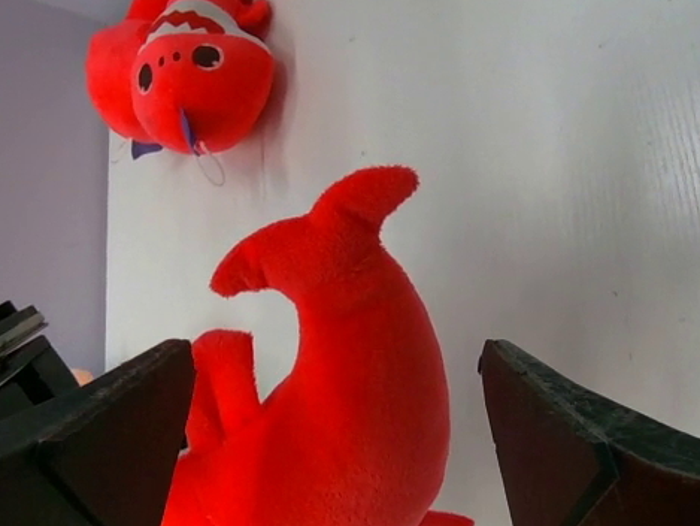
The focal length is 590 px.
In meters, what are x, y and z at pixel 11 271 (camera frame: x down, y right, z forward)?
(0.010, -0.387, 0.669)

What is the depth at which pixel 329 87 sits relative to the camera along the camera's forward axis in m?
0.451

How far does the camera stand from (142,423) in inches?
4.56

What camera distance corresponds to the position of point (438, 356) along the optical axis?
6.95 inches

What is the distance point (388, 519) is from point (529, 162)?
0.716ft

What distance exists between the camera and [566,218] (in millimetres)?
298

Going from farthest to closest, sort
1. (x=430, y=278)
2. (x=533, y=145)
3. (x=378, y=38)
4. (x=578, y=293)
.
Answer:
(x=378, y=38), (x=430, y=278), (x=533, y=145), (x=578, y=293)

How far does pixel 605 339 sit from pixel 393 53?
0.786ft

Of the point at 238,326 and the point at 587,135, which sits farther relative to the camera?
the point at 238,326

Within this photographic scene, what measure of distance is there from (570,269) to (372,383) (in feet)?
0.555

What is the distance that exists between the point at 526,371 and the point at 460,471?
23.4 cm

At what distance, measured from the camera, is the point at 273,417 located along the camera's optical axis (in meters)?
0.174

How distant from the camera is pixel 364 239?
0.172 metres

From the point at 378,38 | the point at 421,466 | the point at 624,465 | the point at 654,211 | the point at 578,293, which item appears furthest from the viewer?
the point at 378,38

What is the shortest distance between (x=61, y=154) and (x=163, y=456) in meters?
0.711

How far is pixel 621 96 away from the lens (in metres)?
0.284

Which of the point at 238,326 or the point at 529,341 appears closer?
the point at 529,341

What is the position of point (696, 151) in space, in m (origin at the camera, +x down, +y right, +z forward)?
(-0.049, 0.154, 0.256)

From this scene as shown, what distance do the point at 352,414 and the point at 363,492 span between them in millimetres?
22

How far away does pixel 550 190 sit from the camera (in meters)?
0.307

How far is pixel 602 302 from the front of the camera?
0.279 m

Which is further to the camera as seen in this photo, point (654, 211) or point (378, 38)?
point (378, 38)

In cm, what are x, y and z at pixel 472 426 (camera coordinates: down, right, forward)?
(9.2, 6.9, 32.4)
